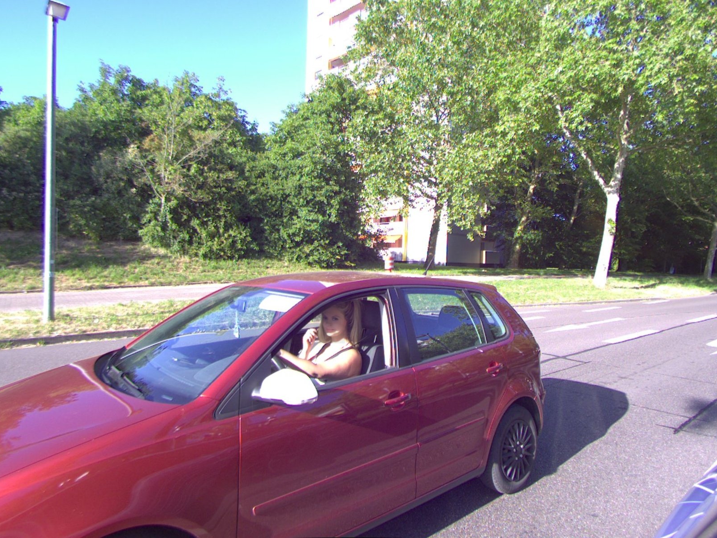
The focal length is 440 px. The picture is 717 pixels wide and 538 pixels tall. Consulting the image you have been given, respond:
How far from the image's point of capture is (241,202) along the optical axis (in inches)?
850

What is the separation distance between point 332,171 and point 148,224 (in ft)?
30.5

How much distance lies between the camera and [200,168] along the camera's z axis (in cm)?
1863

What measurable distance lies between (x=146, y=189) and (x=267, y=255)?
620cm

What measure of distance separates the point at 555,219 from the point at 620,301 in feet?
76.1

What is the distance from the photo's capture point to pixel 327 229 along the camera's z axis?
2252cm

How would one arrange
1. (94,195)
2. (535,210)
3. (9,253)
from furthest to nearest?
(535,210) > (94,195) > (9,253)

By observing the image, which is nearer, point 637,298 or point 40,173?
point 40,173

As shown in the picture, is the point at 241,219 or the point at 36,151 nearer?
the point at 36,151

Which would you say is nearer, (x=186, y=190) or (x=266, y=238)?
(x=186, y=190)

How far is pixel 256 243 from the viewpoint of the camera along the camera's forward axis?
68.7 feet

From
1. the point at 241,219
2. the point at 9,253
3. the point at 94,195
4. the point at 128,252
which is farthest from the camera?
the point at 241,219

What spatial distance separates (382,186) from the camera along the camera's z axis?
21.2 meters

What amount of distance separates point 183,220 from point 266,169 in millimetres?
5270

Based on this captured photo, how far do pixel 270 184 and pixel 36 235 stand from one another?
32.9 ft

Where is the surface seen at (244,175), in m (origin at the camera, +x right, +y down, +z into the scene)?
(-5.75, -4.50, 22.23)

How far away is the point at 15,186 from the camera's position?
1766cm

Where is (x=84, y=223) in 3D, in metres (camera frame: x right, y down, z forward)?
(-11.29, -1.81, 18.10)

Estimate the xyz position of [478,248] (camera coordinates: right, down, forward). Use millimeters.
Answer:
(13220, -2216, 49463)

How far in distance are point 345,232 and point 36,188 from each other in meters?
13.8

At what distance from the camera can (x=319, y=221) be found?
22.0 meters

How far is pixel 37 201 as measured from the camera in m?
17.5

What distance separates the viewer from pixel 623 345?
8859 mm
